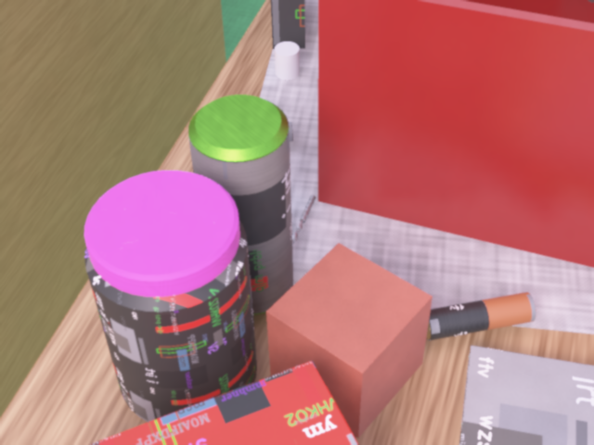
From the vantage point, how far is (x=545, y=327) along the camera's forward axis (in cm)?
53.9

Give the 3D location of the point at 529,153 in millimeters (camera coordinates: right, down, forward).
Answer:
(136, -40, 525)

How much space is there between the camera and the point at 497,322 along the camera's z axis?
0.527m

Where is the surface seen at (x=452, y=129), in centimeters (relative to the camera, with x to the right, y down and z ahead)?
(9.2, -5.5, 53.3)

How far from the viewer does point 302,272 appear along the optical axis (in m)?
0.572

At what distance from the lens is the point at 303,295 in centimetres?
47.9

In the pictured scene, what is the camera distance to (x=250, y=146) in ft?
1.490

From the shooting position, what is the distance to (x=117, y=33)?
1.278 meters

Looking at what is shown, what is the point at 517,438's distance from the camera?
0.475 m

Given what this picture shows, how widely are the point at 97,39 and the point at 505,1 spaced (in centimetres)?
63.9

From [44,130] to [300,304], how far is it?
0.760 metres

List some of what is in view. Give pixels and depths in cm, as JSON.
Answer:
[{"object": "battery", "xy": [481, 315], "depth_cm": 52.5}, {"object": "cap", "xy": [287, 60], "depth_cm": 69.7}]

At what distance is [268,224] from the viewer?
0.493 meters

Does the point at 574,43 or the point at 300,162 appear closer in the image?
the point at 574,43

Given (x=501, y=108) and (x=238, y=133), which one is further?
(x=501, y=108)

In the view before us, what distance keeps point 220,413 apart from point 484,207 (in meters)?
0.239

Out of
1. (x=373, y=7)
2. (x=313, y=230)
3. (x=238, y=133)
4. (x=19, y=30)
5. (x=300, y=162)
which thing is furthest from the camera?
(x=19, y=30)

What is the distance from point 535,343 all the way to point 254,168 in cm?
20.5
